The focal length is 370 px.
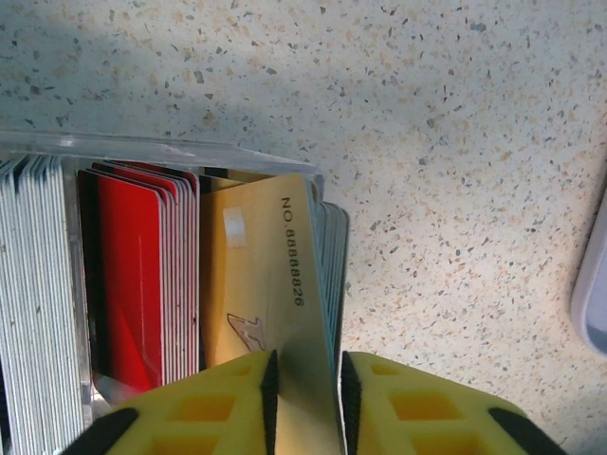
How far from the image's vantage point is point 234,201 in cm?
9.6

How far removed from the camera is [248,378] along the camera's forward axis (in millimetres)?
74

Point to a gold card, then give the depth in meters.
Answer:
[256, 265], 0.095 meters

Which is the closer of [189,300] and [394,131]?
[189,300]

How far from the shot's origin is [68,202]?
3.78 inches

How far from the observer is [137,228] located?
0.330ft

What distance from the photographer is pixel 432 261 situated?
0.606ft

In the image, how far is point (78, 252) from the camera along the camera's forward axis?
3.99 inches

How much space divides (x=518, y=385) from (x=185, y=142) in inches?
8.92

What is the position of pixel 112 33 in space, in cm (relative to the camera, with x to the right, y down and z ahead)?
(-7.1, -7.3, 13.5)

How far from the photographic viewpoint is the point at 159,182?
0.312ft

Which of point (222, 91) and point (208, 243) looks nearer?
point (208, 243)

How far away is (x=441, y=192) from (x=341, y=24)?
0.09 metres

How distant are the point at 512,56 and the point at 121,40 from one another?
16.4 cm

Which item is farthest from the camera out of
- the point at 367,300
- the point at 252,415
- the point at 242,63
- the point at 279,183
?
the point at 367,300

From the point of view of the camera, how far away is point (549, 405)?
0.23 meters

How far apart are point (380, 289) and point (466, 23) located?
0.410 ft

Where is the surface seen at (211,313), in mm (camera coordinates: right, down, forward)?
(-28, 25, 112)
